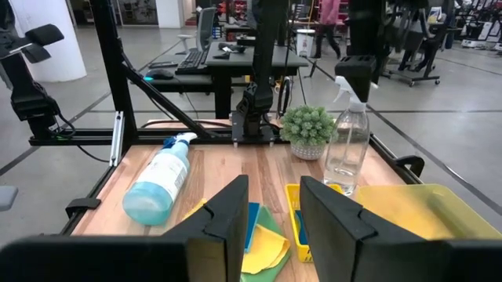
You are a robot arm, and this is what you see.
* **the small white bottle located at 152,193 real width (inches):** 3.1
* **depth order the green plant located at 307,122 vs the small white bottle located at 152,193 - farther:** green plant
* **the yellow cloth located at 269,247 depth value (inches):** 17.2
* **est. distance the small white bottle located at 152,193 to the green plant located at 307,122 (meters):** 0.389
